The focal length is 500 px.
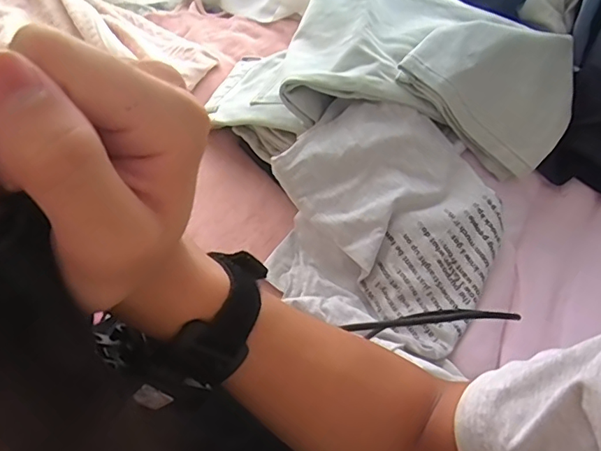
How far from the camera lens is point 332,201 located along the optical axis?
575 mm

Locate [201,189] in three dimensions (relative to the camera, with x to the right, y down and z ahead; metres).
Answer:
(-0.135, -0.049, 0.695)

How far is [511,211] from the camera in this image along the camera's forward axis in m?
0.61

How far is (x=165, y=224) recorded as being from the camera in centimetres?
16.3

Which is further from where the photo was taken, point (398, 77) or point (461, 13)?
point (461, 13)

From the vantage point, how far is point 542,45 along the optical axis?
2.019 ft

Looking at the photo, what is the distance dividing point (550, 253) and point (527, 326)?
0.383ft

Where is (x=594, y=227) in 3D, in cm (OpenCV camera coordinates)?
(37.3, 0.3, 62.0)

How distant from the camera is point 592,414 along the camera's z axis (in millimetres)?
230

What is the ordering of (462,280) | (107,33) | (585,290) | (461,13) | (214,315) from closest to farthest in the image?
(214,315) < (462,280) < (585,290) < (461,13) < (107,33)

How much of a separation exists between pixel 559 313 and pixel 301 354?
0.44 metres

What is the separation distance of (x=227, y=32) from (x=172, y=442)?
0.82 metres

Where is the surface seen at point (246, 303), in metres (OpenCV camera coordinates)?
(-0.026, 0.037, 0.243)

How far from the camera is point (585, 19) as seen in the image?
716 millimetres

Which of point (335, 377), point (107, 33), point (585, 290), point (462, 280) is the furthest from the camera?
point (107, 33)

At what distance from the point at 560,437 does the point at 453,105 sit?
0.42 m

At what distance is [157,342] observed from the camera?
0.22 m

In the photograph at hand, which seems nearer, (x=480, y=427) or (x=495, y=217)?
(x=480, y=427)

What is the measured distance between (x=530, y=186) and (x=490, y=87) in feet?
0.46

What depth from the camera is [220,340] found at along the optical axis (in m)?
0.23

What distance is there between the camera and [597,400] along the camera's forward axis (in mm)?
230

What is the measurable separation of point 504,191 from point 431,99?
15.4 centimetres

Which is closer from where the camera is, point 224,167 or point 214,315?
point 214,315
